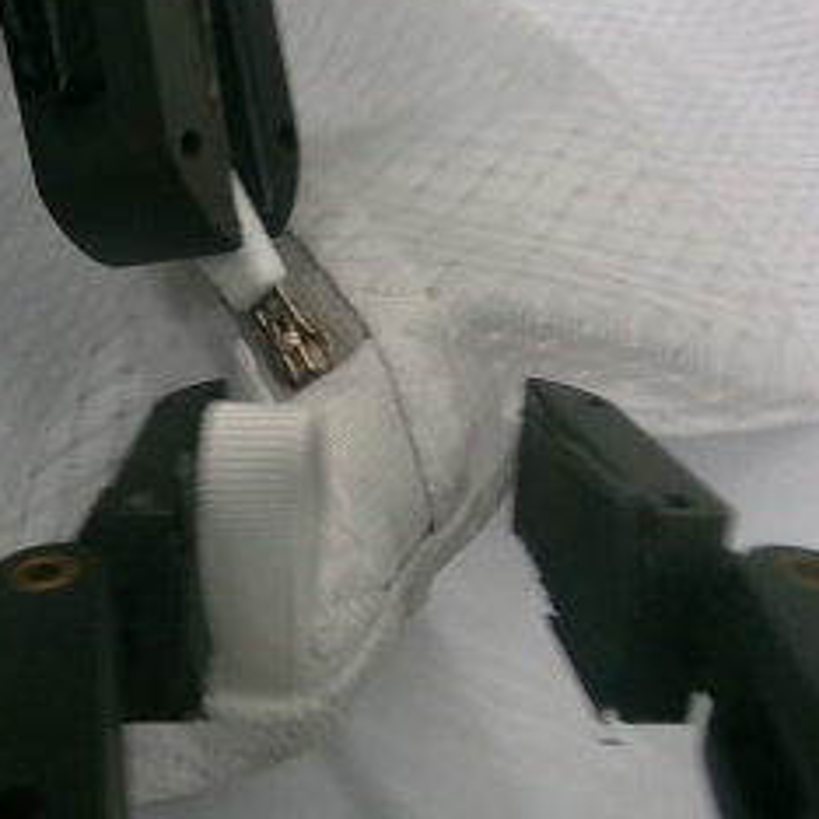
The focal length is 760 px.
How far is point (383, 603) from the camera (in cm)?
11.6
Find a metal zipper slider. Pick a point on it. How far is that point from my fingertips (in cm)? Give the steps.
Where the fingertips would meet: pixel (369, 456), depth ~ 11.2 cm
Metal zipper slider: pixel (281, 320), depth ~ 13.5 cm
Forward = object depth - fingertip depth = 13.5 - 11.2 = 2.3 cm
Right of the fingertips ~ -1.4 cm
Down from the fingertips ~ -2.3 cm
Distance = sqrt(forward**2 + right**2 + down**2) = sqrt(2.3**2 + (-1.4)**2 + (-2.3)**2) = 3.5 cm
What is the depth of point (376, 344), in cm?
14.0
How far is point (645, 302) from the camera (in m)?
0.155
